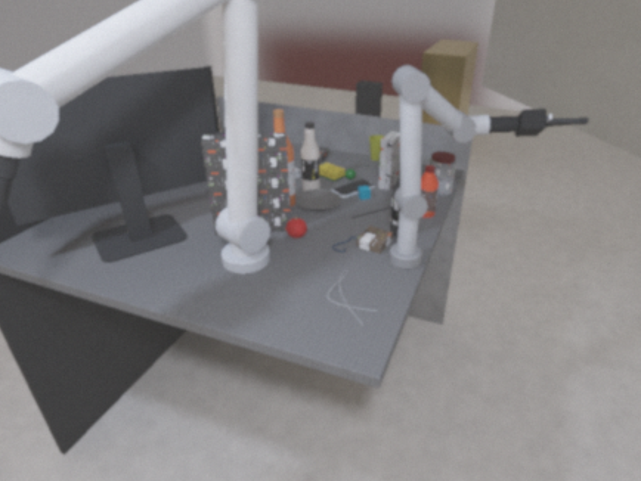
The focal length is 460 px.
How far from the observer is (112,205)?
1491 millimetres

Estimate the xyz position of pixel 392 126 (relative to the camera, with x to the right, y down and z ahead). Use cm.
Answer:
(28.6, -45.4, 178.3)

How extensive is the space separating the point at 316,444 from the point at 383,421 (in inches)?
10.41

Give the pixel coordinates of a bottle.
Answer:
(310, 160)

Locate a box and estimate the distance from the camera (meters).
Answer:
(374, 239), 1.244 meters

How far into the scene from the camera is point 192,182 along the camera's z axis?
132.5 cm

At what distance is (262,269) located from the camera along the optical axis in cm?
118.5

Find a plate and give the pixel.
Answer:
(318, 199)

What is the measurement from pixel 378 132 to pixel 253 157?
2.920 feet

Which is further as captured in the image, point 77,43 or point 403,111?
point 403,111

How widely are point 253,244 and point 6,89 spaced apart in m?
0.588

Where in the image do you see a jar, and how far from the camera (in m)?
(443,171), 1.466 m

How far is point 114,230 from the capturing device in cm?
134.0

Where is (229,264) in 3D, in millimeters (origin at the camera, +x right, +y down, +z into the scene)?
(-223, 59, 1164)

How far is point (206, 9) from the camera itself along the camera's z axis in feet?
2.795

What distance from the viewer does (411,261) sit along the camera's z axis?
1157mm

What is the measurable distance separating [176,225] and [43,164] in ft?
1.189

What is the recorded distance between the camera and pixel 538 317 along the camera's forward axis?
219.7cm

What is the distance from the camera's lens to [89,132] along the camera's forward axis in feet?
3.703
